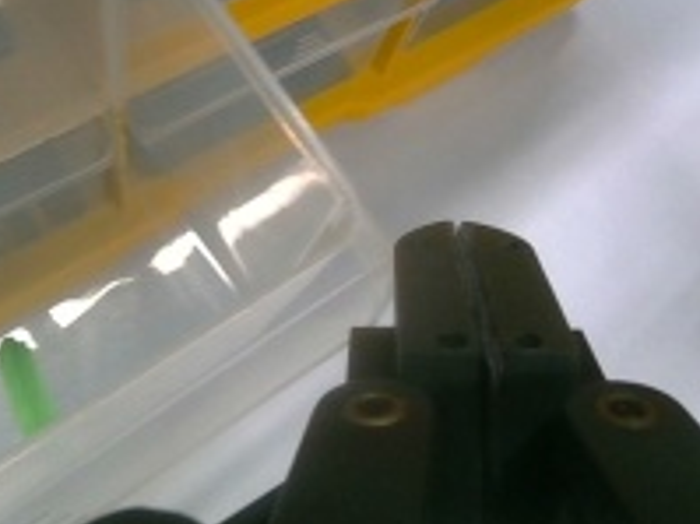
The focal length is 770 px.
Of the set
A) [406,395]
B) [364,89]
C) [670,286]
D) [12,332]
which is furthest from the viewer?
[670,286]

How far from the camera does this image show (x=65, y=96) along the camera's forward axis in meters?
0.172

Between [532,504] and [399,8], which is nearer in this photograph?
[532,504]

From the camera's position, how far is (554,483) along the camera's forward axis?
78 mm

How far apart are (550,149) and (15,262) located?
0.238 meters

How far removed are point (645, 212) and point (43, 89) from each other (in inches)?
11.37

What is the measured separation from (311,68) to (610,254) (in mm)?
166

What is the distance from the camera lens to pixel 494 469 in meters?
0.081

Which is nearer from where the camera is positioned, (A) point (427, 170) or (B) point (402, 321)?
(B) point (402, 321)

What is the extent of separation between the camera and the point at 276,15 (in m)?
0.215

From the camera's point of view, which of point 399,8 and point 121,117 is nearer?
point 121,117

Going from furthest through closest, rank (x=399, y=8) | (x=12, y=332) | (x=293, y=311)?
1. (x=12, y=332)
2. (x=399, y=8)
3. (x=293, y=311)

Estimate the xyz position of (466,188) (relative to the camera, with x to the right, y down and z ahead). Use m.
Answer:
(0.053, -0.034, 0.346)

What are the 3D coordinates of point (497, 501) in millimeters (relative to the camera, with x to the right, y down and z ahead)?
(16, 26, 82)

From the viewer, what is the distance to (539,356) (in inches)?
3.06

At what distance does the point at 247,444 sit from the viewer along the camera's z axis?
0.290m

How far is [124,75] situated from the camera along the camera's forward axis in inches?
6.71

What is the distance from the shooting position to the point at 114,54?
161 mm

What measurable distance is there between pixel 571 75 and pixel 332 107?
0.455 feet

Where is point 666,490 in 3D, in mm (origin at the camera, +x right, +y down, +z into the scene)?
(26, 19, 61)

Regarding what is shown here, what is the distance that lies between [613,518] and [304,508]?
2.5 cm

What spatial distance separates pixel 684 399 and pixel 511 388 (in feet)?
0.974

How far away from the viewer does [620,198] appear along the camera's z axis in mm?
364
